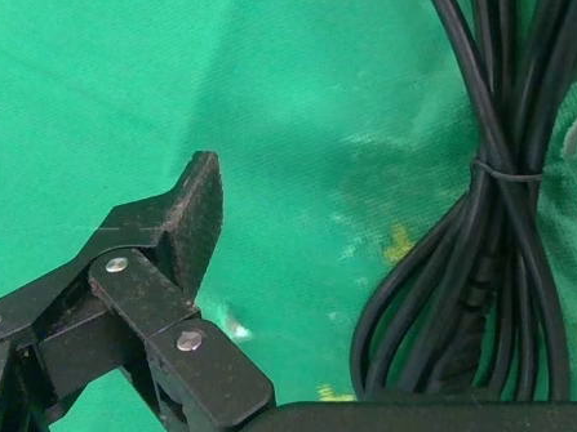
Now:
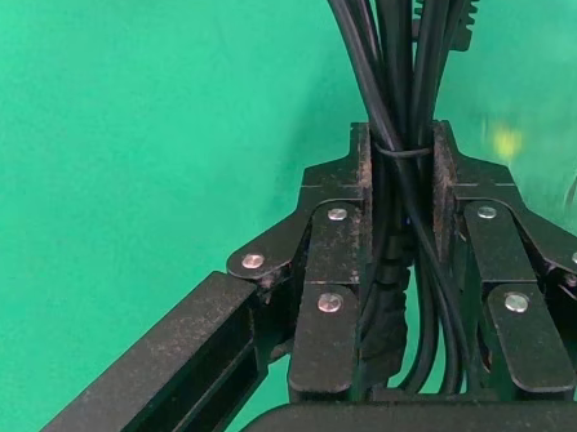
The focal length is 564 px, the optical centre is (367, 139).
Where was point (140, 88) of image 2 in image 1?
out of view
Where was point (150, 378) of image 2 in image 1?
on the gripper
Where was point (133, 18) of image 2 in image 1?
out of view
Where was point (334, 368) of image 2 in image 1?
on the gripper
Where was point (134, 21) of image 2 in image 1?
out of view
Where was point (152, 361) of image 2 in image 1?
on the gripper
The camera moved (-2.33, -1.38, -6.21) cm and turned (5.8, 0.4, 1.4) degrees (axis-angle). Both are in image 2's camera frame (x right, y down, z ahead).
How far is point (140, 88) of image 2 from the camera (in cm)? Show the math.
Match in image 1: out of view, so can't triangulate
Depth by eye ~ 26.6 cm
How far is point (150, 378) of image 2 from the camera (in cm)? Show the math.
Match in image 1: it moves with the camera, so can't triangulate
Depth by eye ~ 8.4 cm
